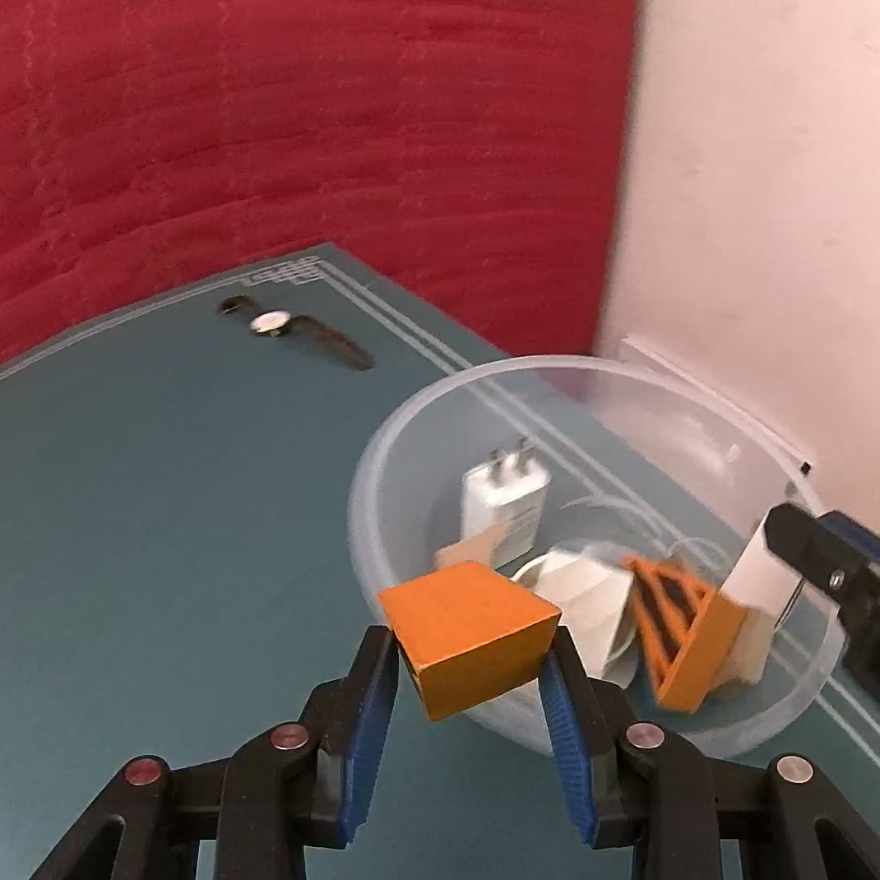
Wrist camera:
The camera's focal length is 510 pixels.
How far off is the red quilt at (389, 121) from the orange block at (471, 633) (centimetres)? It's about 57.2 centimeters.
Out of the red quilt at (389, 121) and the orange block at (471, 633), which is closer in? That's the orange block.
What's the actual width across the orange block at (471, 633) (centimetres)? Probably around 3.2 centimeters.
